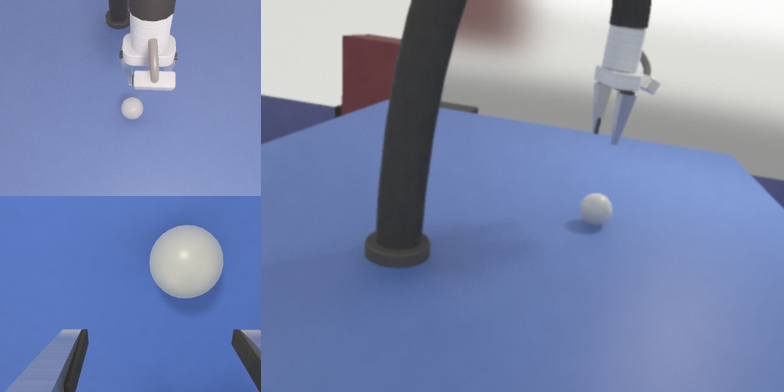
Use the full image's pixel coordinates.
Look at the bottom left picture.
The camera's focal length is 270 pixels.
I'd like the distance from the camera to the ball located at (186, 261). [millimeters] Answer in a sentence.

Relative to the camera, the ball located at (186, 261) sits at a depth of 189 millimeters.

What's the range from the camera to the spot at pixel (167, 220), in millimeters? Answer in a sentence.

The spot at pixel (167, 220) has a depth from the camera of 233 millimeters.

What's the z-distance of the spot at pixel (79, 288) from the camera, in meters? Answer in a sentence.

The distance between the lens and the spot at pixel (79, 288) is 0.261 meters.

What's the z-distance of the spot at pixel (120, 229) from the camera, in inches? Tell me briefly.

The depth of the spot at pixel (120, 229) is 9.4 inches.

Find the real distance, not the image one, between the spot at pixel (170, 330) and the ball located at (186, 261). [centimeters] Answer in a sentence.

The real-world distance between the spot at pixel (170, 330) and the ball located at (186, 261) is approximately 10.3 centimeters.

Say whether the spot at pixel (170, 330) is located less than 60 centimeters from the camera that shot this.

yes

